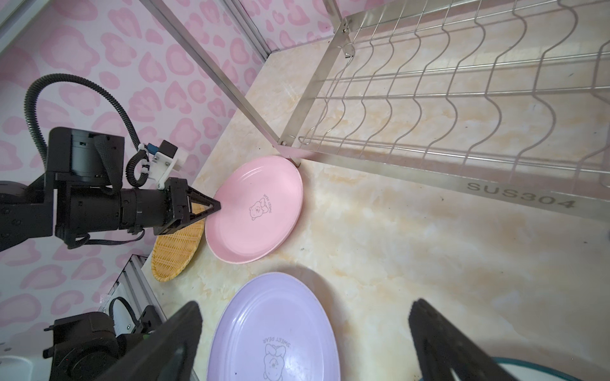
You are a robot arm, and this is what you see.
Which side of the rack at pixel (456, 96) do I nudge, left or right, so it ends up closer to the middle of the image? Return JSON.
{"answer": "right"}
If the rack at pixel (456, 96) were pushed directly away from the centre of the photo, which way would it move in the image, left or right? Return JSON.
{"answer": "right"}
